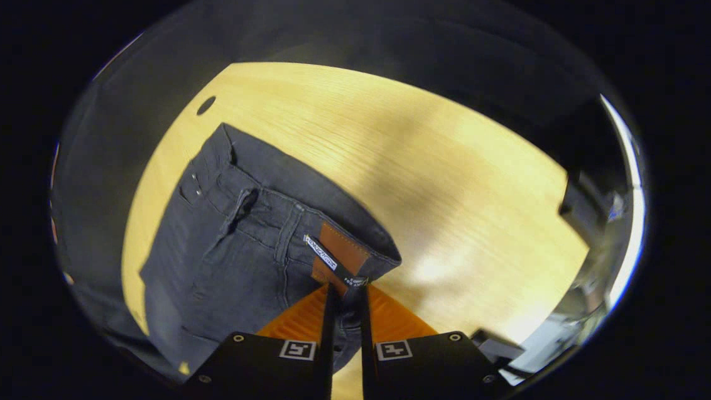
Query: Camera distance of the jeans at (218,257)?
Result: 14.9 centimeters
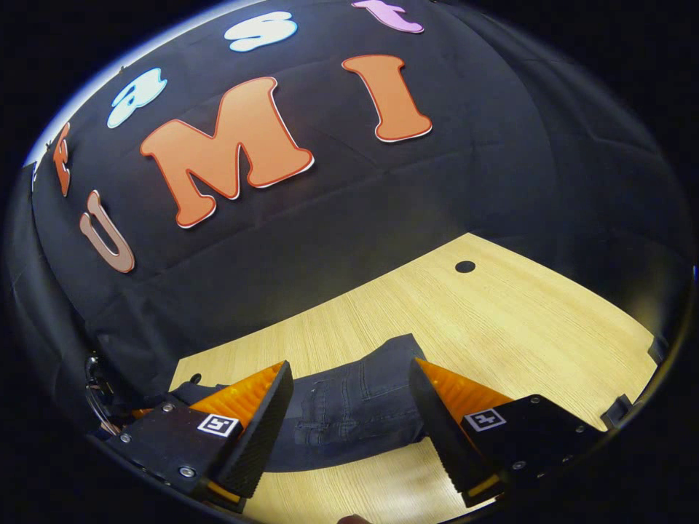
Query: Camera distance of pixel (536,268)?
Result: 43.9 centimeters
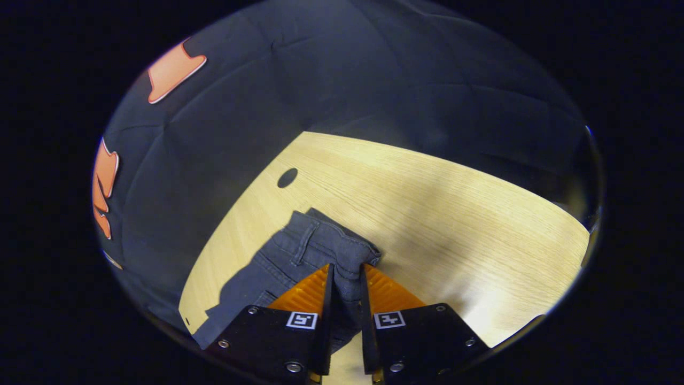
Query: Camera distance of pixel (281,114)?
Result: 37.4 centimeters
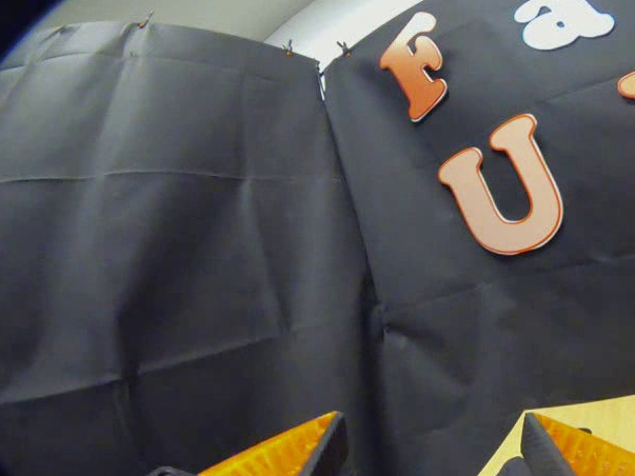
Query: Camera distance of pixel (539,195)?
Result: 55.4 centimeters
